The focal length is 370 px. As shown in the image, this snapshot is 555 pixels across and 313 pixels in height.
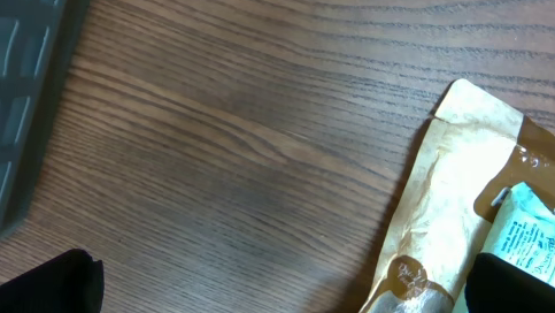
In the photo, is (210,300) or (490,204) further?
(210,300)

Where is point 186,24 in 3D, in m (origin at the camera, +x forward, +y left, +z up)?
(0.218, 0.054, 0.078)

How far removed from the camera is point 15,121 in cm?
18.1

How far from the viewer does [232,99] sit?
22.3cm

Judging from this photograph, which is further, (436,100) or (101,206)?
(101,206)

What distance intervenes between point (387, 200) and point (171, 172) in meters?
0.134

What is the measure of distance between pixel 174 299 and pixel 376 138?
167mm

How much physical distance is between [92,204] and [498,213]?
242mm

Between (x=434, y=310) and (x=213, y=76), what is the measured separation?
0.177m

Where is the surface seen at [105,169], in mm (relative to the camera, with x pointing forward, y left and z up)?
(238, 110, -8)

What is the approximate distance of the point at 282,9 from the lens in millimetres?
212

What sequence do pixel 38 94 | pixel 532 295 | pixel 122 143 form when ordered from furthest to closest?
pixel 122 143 > pixel 38 94 > pixel 532 295

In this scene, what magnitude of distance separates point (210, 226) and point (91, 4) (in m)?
0.154

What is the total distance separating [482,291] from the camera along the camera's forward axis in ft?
0.295

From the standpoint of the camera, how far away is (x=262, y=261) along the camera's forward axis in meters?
0.239

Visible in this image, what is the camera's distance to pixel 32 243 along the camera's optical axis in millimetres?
252

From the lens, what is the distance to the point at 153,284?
24.9 centimetres

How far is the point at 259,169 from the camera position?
0.229 metres

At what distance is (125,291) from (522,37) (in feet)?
0.945

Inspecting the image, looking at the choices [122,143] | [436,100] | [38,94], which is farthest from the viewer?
[122,143]

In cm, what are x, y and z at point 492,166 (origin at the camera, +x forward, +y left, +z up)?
(20.0, -11.5, -0.5)

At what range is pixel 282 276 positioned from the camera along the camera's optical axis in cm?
24.0
